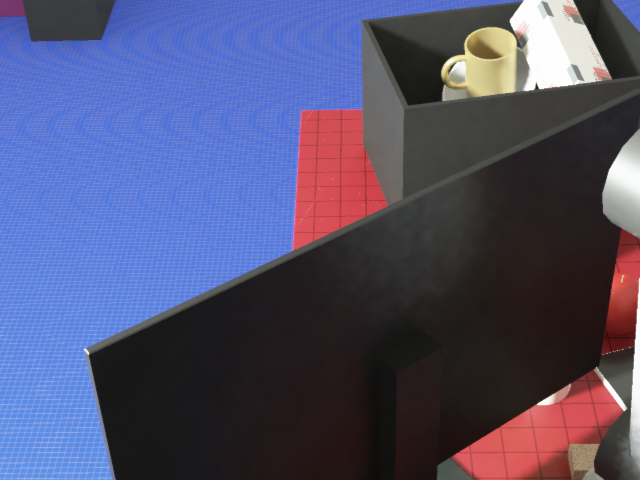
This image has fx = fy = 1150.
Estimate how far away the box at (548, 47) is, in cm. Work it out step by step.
True size: about 9.4 cm
Endpoints: (526, 58), (587, 31)
Size in the image = sqrt((587 - 526)^2 + (58 - 31)^2) = 67 px
Distance = focal length * true size / size in the image = 1150 * 9.4 / 67 = 161.3 cm
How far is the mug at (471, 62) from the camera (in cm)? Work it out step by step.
True size: about 9.8 cm
Endpoints: (446, 62), (515, 62)
Size in the image = 515 - 446 = 69 px
Distance = focal length * true size / size in the image = 1150 * 9.8 / 69 = 163.3 cm
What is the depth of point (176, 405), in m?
0.923
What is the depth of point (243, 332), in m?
0.928
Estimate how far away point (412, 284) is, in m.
1.033
